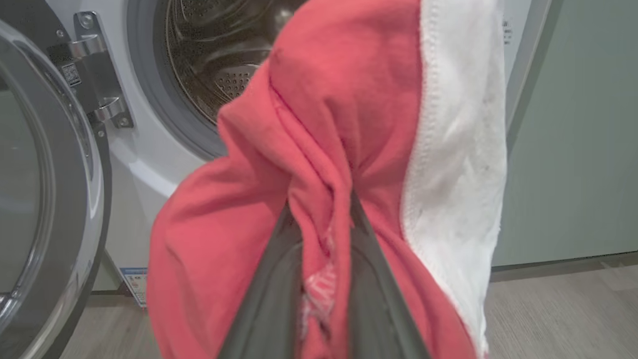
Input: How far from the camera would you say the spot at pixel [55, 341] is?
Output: 8.8 in
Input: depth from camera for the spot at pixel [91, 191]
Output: 10.2 in
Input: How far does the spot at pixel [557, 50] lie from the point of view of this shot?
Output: 14.1 in
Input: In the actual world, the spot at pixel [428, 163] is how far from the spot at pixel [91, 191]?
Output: 10.8 in
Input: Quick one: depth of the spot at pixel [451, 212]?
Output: 4.8 in
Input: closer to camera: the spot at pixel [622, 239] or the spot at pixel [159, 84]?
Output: the spot at pixel [159, 84]
